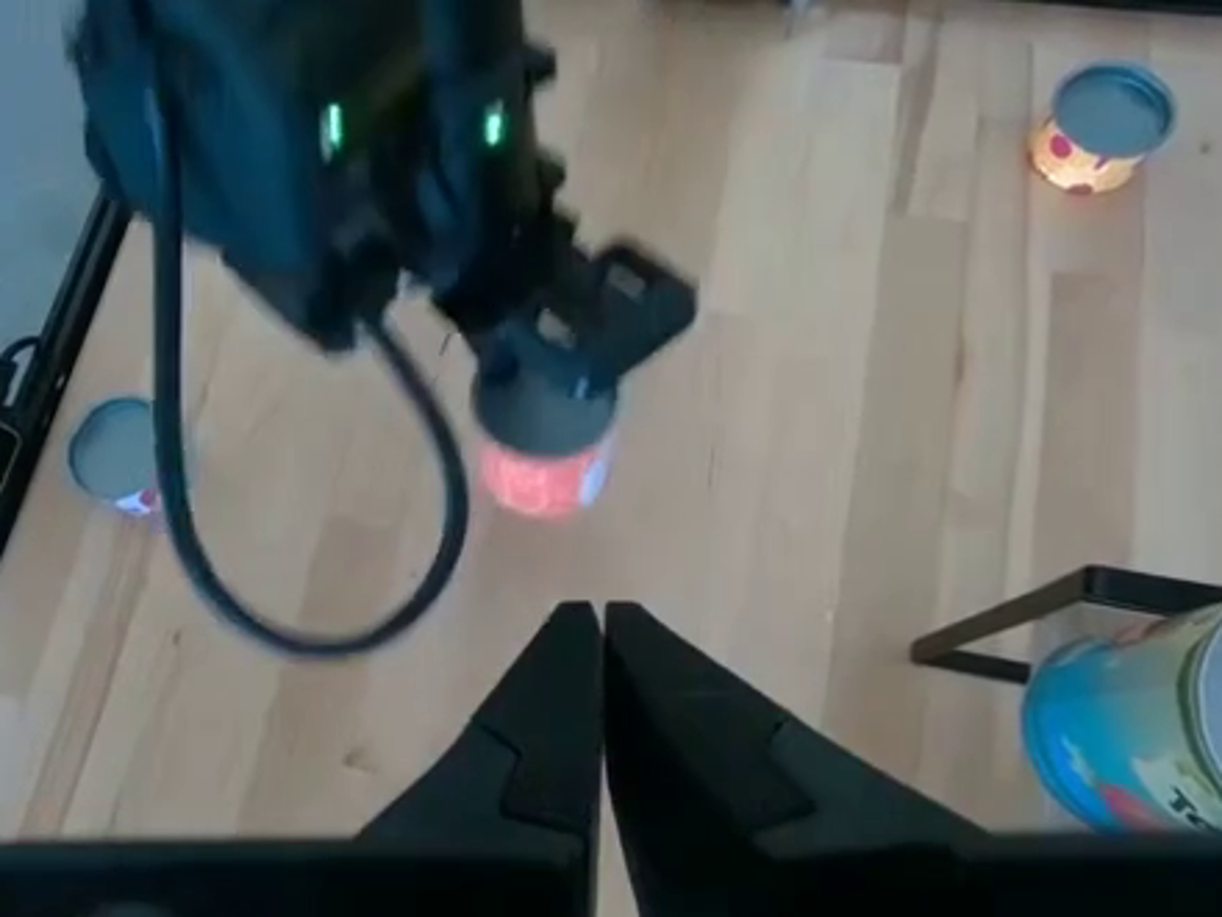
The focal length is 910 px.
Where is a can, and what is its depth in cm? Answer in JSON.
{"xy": [1112, 112], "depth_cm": 50.4}
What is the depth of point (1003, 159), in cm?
53.7
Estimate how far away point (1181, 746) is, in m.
0.23
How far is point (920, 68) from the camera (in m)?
0.56
